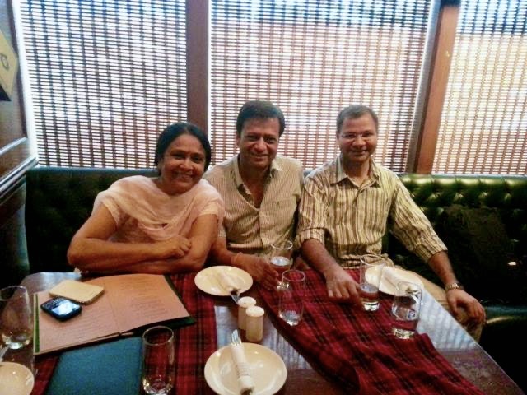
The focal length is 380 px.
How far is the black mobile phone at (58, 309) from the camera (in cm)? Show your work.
Opposite edges: (43, 302), (77, 315)
Actual span across the view: about 10.7 cm
Span in pixels = sqrt((77 - 43)^2 + (315 - 302)^2) = 36 px
Depth = focal length * actual span / span in pixels = 380 * 10.7 / 36 = 112.9 cm
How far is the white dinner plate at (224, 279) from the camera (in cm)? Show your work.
Opposite edges: (194, 281), (253, 281)
Actual span across the view: about 21.6 cm
Span in pixels = 253 - 194 = 59 px
Depth = focal length * actual span / span in pixels = 380 * 21.6 / 59 = 139.1 cm
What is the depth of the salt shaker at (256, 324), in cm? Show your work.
Opposite edges: (255, 305), (254, 342)
Actual span across the view: about 10.4 cm
Span in pixels = sqrt((255 - 254)^2 + (342 - 305)^2) = 37 px
Depth = focal length * actual span / span in pixels = 380 * 10.4 / 37 = 106.8 cm
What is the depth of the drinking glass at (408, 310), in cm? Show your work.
Opposite edges: (408, 282), (402, 339)
Actual span across the view: about 17.7 cm
Span in pixels = sqrt((408 - 402)^2 + (339 - 282)^2) = 57 px
Depth = focal length * actual span / span in pixels = 380 * 17.7 / 57 = 118.0 cm
